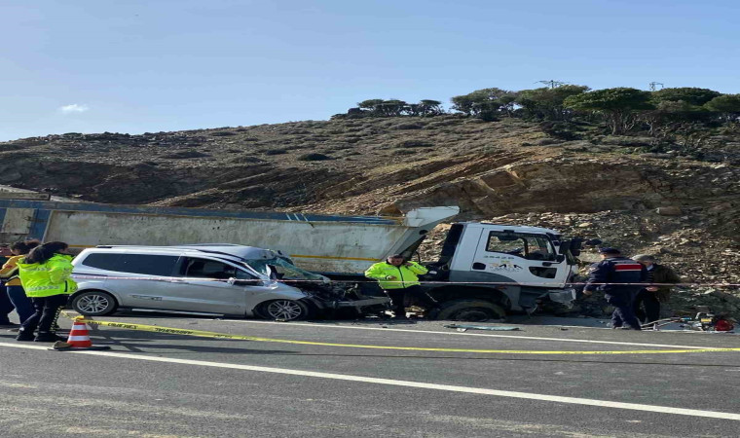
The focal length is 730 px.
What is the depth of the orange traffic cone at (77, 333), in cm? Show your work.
Opposite edges: (79, 319), (79, 348)
Real size ~ 33.0 cm
Apparent size = 348 - 319 = 29 px
Depth = focal length * real size / apparent size = 730 * 33.0 / 29 = 830.7 cm
